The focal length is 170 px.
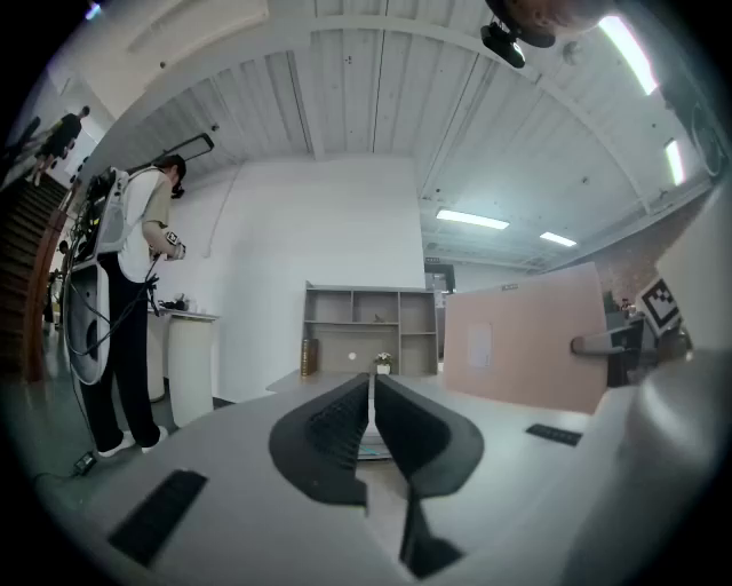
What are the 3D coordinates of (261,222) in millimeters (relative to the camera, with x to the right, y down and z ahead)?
(-951, -625, 1339)

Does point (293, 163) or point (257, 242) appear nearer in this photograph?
point (257, 242)

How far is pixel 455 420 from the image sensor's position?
5.2 cm

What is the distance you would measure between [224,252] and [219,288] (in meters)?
0.34

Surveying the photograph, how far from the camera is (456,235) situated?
3.09 metres

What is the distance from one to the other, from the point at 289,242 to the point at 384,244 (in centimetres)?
77.6

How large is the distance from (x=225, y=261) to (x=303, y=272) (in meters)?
0.75

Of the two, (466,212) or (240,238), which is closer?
(240,238)

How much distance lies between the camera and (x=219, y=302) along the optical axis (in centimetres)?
116.1

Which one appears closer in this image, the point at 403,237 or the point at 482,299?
the point at 482,299

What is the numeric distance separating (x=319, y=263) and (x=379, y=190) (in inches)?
35.60

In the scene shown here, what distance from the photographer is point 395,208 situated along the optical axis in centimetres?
145.3

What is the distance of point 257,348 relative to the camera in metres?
1.11

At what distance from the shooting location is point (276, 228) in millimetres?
1335

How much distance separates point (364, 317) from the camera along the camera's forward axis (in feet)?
3.98

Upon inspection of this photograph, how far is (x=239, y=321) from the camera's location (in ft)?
3.76

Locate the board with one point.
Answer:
[520,343]

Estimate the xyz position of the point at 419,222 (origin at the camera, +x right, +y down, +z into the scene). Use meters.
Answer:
(0.454, -0.621, 1.439)
